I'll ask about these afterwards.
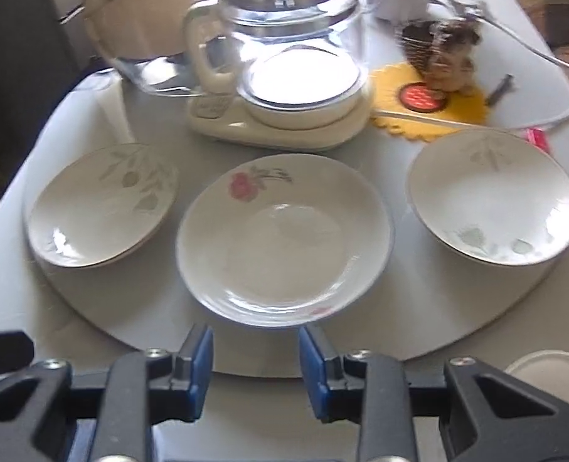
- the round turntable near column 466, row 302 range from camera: 40.2 centimetres
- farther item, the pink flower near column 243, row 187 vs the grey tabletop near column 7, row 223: The grey tabletop
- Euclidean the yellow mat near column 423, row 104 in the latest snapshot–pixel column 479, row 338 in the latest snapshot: 32.2 centimetres
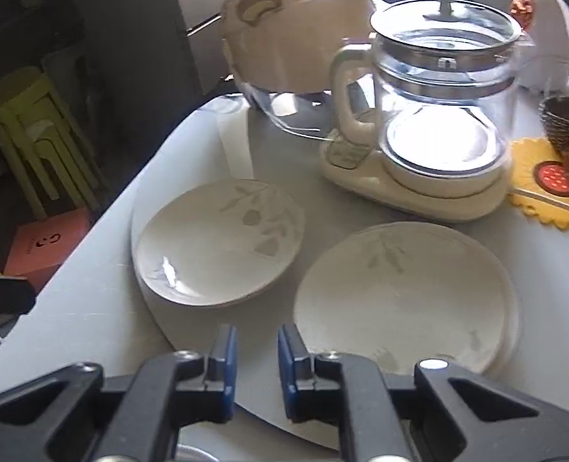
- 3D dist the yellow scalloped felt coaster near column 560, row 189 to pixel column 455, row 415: 54.8 centimetres
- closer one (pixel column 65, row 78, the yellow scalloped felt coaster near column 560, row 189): The yellow scalloped felt coaster near column 560, row 189
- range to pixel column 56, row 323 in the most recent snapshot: 51.0 centimetres
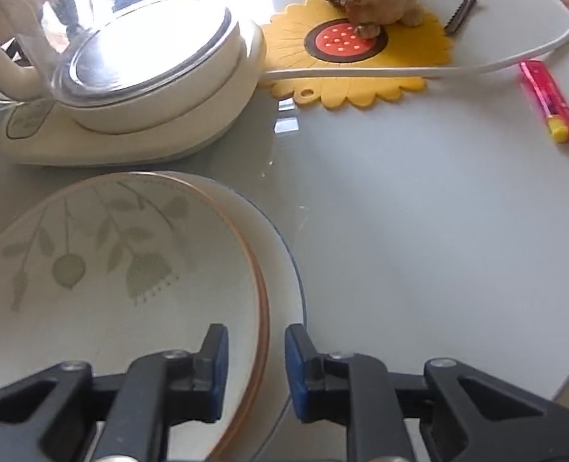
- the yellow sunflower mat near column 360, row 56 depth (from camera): 36.0 centimetres
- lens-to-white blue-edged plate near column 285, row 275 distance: 22.1 centimetres
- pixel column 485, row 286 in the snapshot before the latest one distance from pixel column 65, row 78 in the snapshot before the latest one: 223.4 centimetres
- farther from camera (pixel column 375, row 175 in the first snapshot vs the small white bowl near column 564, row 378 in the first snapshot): Pixel column 375, row 175 in the first snapshot
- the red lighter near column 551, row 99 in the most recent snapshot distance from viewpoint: 29.2 centimetres
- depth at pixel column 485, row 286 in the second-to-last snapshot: 40.8 centimetres
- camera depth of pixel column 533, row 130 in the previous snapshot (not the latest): 60.5 centimetres
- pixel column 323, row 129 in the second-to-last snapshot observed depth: 67.1 centimetres
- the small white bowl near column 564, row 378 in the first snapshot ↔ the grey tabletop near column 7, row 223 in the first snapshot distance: 68.9 centimetres
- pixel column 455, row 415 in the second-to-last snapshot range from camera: 7.1 centimetres
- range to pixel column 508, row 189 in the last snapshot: 26.7 centimetres
